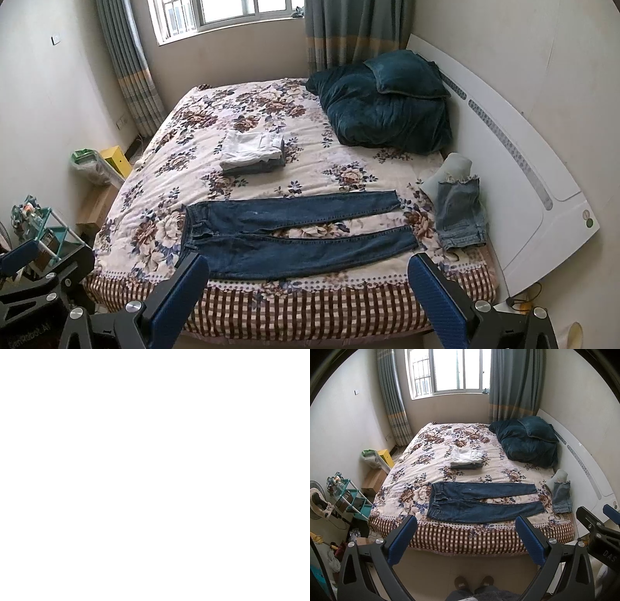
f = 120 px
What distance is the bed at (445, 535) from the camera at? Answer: 0.67 meters
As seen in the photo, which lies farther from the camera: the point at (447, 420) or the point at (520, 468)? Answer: The point at (447, 420)
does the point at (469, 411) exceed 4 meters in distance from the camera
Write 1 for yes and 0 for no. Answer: 0
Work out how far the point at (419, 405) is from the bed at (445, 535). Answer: 2.16 meters
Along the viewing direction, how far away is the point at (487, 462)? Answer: 1.13 meters
